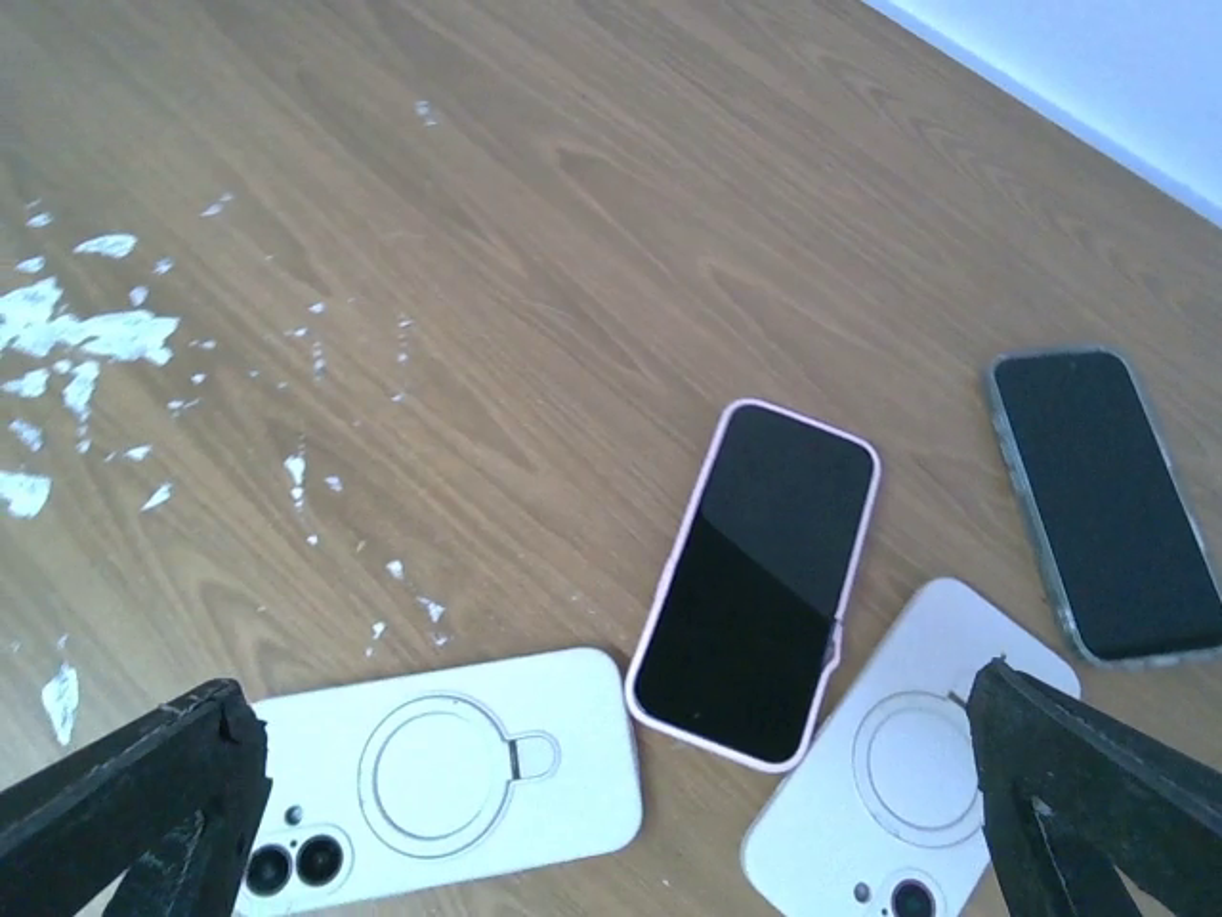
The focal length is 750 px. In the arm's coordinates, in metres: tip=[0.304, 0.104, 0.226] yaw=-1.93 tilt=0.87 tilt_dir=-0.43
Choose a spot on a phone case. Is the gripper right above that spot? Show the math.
Phone case: at (638, 711)
Spot straight below the gripper: (577, 763)
Offset right in the picture: about 0.023 m
Offset up in the picture: about 0.018 m
Picture right, in the arm's axes = (cos(yaw), sin(yaw)) = (cos(-1.93), sin(-1.93)) = (-0.352, -0.936)
Picture up, in the arm's axes = (-sin(yaw), cos(yaw)) = (0.936, -0.352)
Move = offset right * picture right + offset up * picture up = 0.023 * (-0.352, -0.936) + 0.018 * (0.936, -0.352) = (0.009, -0.028) m
Target = tip + move = (0.304, 0.104) + (0.009, -0.028) = (0.313, 0.076) m
Length of the move = sqrt(0.009^2 + (-0.028)^2) = 0.029 m
Lined up (within 0.02 m)? 0.029 >= 0.02, so no
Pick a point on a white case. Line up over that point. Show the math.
White case: at (881, 810)
Spot straight below the gripper: (577, 763)
Offset right in the picture: about 0.115 m
Offset up in the picture: about -0.019 m
Picture right, in the arm's axes = (cos(yaw), sin(yaw)) = (cos(-1.93), sin(-1.93)) = (-0.352, -0.936)
Picture up, in the arm's axes = (-sin(yaw), cos(yaw)) = (0.936, -0.352)
Move = offset right * picture right + offset up * picture up = 0.115 * (-0.352, -0.936) + (-0.019) * (0.936, -0.352) = (-0.058, -0.101) m
Target = tip + move = (0.304, 0.104) + (-0.058, -0.101) = (0.246, 0.003) m
Length of the move = sqrt((-0.058)^2 + (-0.101)^2) = 0.116 m
Lined up already (within 0.02 m)? 0.116 >= 0.02, so no
